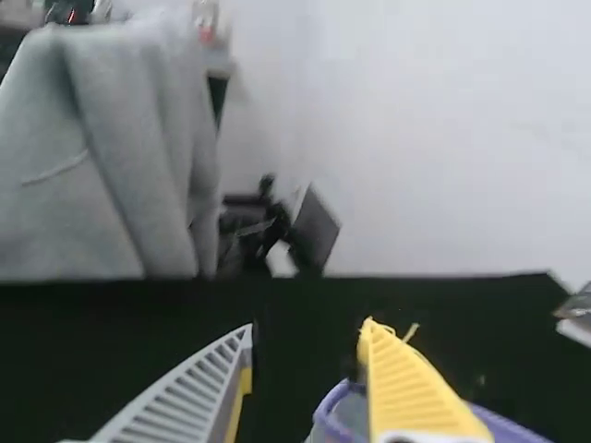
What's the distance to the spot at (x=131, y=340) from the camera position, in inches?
14.5 inches or so.
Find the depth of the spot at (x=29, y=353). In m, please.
Depth: 0.339 meters.
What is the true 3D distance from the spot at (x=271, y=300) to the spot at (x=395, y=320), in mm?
About 137 millimeters apart.
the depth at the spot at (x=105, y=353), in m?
I'd say 0.354 meters.
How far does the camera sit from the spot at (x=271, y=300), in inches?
Around 17.2 inches.
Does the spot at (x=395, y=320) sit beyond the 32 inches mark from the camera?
no
